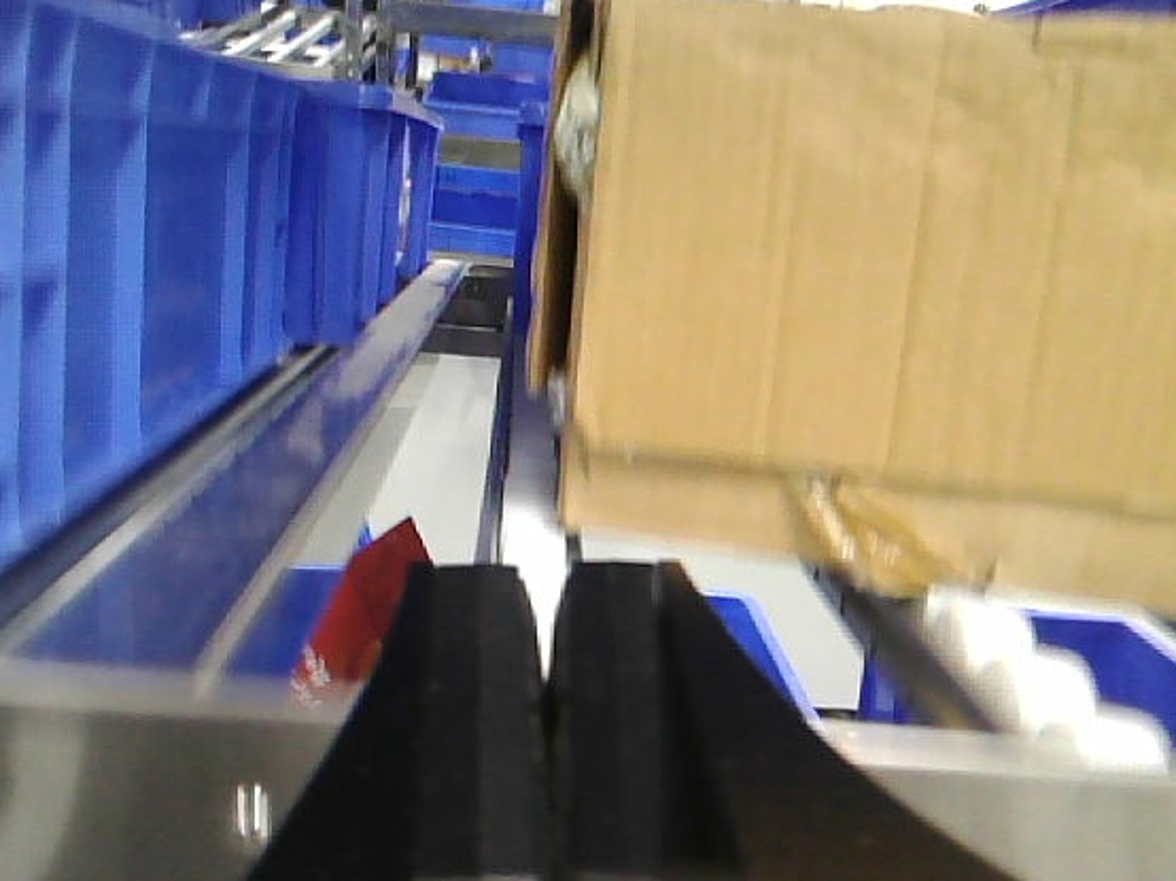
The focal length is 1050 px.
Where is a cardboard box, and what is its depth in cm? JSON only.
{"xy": [894, 255], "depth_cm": 34.0}
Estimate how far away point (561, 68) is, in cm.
36.9
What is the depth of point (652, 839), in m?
0.077
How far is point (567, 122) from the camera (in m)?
0.350
